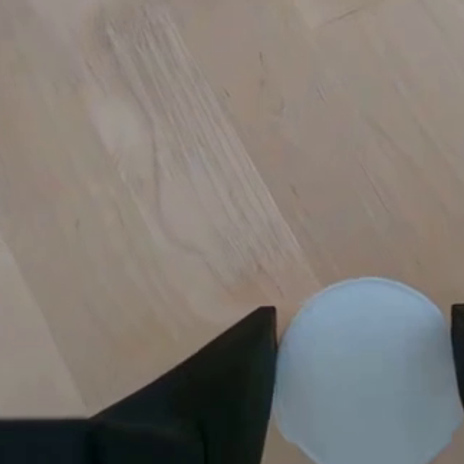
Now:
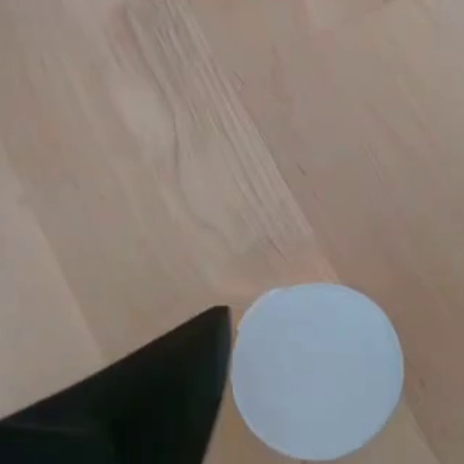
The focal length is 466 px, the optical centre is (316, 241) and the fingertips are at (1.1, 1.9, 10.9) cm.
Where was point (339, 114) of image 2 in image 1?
[333, 124]
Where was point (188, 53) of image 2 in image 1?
[168, 61]
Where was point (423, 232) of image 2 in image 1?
[427, 251]
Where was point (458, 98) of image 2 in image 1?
out of view
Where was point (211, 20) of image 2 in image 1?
[193, 25]
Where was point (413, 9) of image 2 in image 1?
[412, 5]
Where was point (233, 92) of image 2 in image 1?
[216, 104]
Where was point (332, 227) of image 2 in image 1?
[326, 248]
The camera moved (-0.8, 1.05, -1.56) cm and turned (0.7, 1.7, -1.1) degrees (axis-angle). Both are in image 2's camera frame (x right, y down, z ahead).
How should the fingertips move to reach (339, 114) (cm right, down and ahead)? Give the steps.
Match in image 1: (333, 124)
Lens distortion: small
With the camera's turn undone = (333, 124) rotated by (-0.7, -1.7, 1.1) degrees = (321, 130)
Shift in x = 321 - 339 = -18 px
Pixels from centre = 321 - 316 = 5 px
Depth = (focal length × move right - pixels from centre × move ahead) / shift = (466 × (-0.8) - 5 × (-1.56)) / (-18) = (-372.8 - (-7.8)) / (-18) = -365 / (-18) = 20.3 cm
Right of the camera = (x - centre x) × depth / focal length = (339 - 316) × 20.3 / 466 = 1.0 cm
Down from the camera = (y - centre y) × depth / focal length = (114 - 241) × 20.3 / 466 = -5.5 cm
Offset = (right, down, depth) - fingertips = (1.0, -5.5, 20.3) - (1.1, 1.9, 10.9) = (-0.1, -7.4, 9.4) cm
If I closed now, would that point be between the fingertips? no
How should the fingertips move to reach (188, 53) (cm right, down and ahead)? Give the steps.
Match in image 1: (168, 61)
Lens distortion: small
With the camera's turn undone = (168, 61) rotated by (-0.7, -1.7, 1.1) degrees = (157, 63)
Shift in x = 157 - 188 = -31 px
Pixels from centre = 157 - 316 = -159 px
Depth = (focal length × move right - pixels from centre × move ahead) / shift = (466 × (-0.8) - (-159) × (-1.56)) / (-31) = (-372.8 - 248.04) / (-31) = -620.84 / (-31) = 20.0 cm
Right of the camera = (x - centre x) × depth / focal length = (188 - 316) × 20.0 / 466 = -5.5 cm
Down from the camera = (y - centre y) × depth / focal length = (53 - 241) × 20.0 / 466 = -8.1 cm
Offset = (right, down, depth) - fingertips = (-5.5, -8.1, 20.0) - (1.1, 1.9, 10.9) = (-6.6, -10.0, 9.1) cm
If I closed now, would that point be between the fingertips? no
